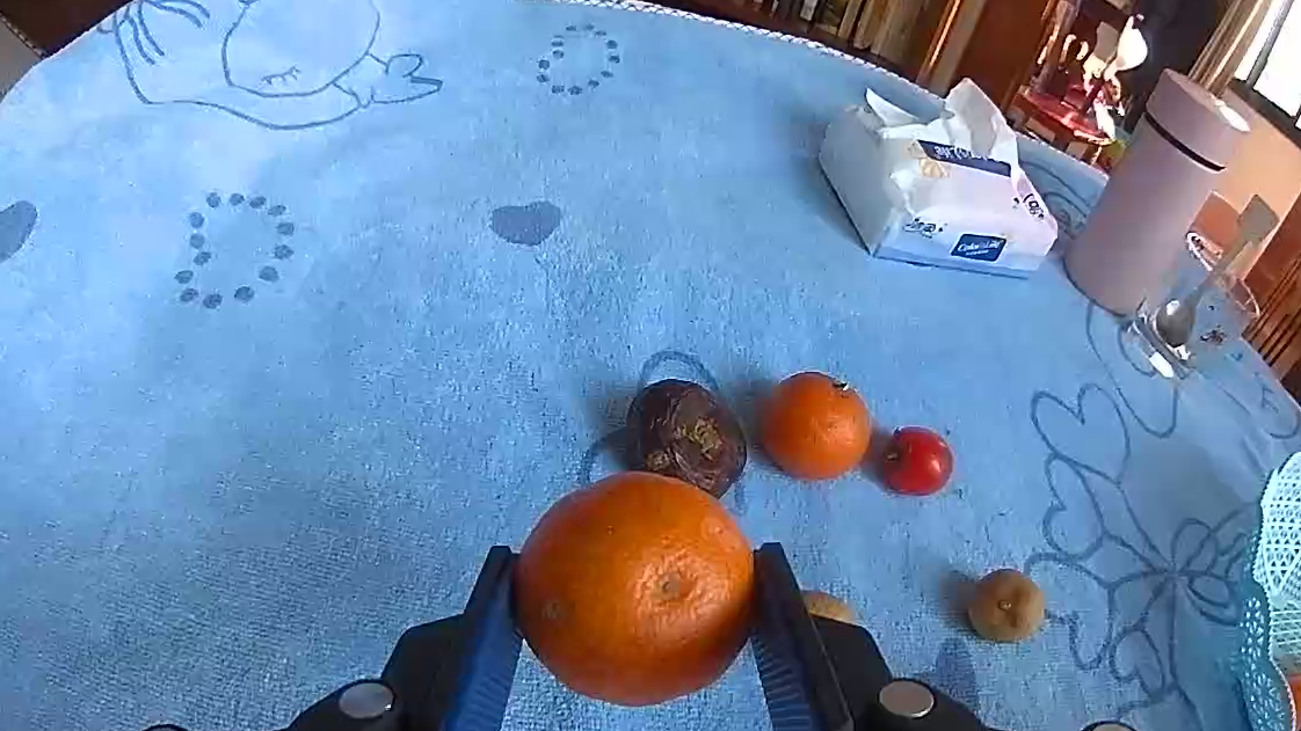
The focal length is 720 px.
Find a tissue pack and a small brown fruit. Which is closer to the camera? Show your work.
Tissue pack: at (935, 190), depth ≈ 33.8 cm
Small brown fruit: at (677, 430), depth ≈ 22.1 cm
Comparison: 22.1 < 33.8
Closer: small brown fruit
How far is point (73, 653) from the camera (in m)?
0.14
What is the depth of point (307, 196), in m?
0.28
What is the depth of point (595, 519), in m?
0.11
